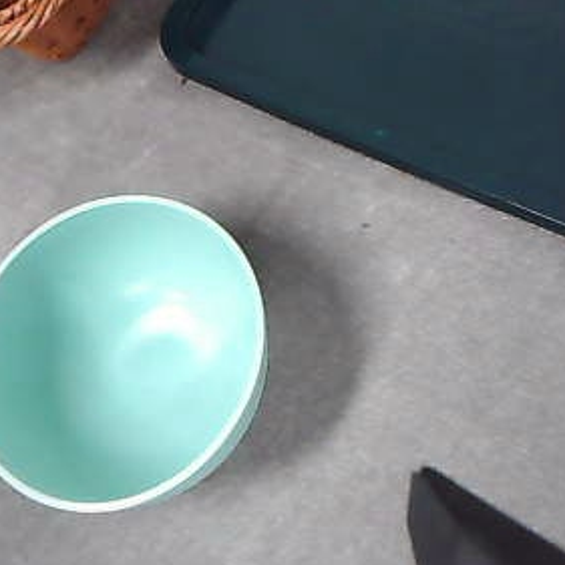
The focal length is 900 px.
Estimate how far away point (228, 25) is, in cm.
43.2
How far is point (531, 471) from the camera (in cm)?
31.4
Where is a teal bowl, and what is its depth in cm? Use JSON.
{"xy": [115, 334], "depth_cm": 38.7}
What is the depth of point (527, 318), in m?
0.334
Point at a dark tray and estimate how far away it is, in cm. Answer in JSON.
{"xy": [531, 23], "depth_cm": 37.4}
